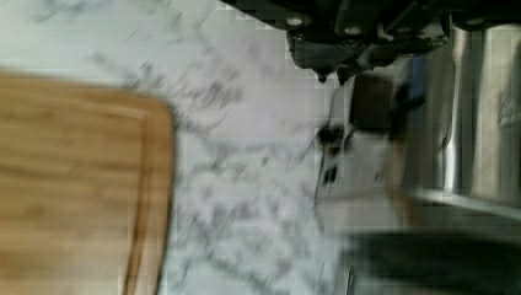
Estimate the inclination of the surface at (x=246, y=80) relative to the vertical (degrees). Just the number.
90
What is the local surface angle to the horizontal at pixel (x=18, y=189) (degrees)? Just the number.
1
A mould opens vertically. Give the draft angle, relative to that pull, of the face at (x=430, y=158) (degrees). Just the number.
46
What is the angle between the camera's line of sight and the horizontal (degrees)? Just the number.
75
